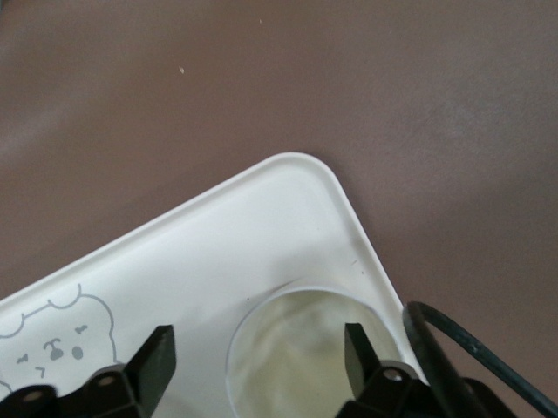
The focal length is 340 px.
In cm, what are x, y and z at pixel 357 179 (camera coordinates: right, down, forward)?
(5.1, -2.0, 22.4)

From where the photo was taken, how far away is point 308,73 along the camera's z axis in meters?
0.229

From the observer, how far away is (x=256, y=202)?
0.745 feet

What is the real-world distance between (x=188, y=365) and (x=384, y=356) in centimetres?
13.1

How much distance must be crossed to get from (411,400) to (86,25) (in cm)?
30.3

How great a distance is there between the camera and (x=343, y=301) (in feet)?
0.714

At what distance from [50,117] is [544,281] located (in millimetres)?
358

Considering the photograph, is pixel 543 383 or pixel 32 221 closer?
pixel 543 383

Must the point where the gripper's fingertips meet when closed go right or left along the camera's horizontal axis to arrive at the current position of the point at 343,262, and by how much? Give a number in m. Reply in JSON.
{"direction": "right", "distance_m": 0.051}

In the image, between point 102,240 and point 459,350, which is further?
point 102,240

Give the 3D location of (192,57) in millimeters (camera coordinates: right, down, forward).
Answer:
(-63, -109, 237)

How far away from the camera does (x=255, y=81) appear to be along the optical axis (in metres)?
0.232

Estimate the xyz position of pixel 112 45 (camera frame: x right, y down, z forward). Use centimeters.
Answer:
(-12.3, -12.0, 24.4)

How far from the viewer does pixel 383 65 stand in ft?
0.732

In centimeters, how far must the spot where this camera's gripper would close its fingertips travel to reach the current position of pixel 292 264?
6.7

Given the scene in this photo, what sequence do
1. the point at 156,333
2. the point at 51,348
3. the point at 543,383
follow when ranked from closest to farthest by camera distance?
1. the point at 156,333
2. the point at 543,383
3. the point at 51,348

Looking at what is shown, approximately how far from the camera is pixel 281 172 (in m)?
0.225

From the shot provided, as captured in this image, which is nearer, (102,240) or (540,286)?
(540,286)

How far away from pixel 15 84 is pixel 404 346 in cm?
33.4

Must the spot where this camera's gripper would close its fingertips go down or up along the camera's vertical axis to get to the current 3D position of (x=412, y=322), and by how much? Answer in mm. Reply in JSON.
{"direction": "up", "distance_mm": 24}

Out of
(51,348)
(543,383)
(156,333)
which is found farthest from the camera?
(51,348)

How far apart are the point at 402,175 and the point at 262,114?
10.2 centimetres

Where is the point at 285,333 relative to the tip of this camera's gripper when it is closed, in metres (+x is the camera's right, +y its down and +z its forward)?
(0.014, 0.021, 0.057)

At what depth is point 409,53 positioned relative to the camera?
0.726 feet

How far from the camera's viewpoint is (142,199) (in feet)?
0.786

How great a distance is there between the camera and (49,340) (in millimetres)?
242

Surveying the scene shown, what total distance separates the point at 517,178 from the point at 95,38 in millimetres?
308
